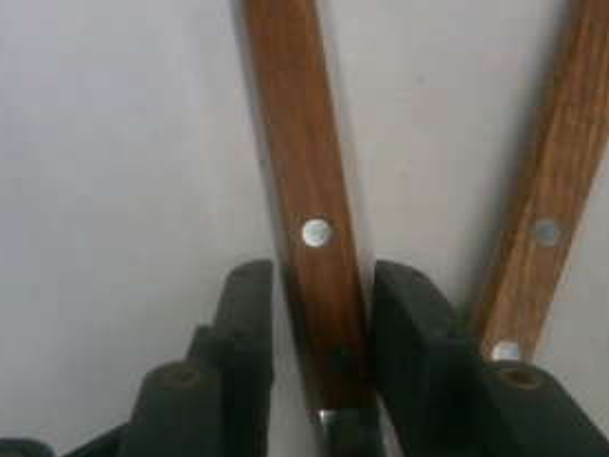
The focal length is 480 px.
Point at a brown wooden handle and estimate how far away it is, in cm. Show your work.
Location: (284, 29)
Opposite edges: (281, 206), (346, 195)
Size in the image = √((346 - 281)² + (206 - 195)²) = 66 px
Actual size ≈ 1.4 cm
Distance = focal length × actual size / size in the image = 480 × 1.4 / 66 = 10.2 cm
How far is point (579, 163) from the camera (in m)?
0.10
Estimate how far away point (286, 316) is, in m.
0.11
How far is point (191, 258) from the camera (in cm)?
11.1
